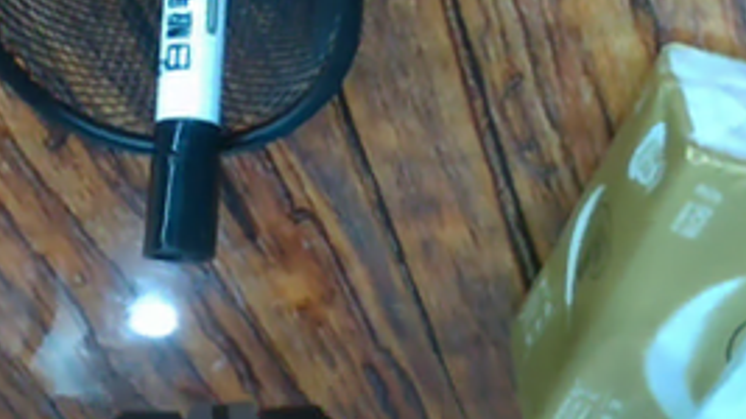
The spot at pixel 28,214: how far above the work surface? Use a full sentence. The spot at pixel 28,214 is 0.0 centimeters above the work surface.
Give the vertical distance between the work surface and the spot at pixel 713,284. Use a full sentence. Measured up from the work surface, the spot at pixel 713,284 is at 5.9 centimeters.
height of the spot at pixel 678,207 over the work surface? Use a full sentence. The spot at pixel 678,207 is 5.4 centimeters above the work surface.
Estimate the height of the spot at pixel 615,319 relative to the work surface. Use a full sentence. Relative to the work surface, the height of the spot at pixel 615,319 is 5.7 centimeters.
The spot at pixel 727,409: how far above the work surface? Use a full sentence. Measured up from the work surface, the spot at pixel 727,409 is at 7.8 centimeters.
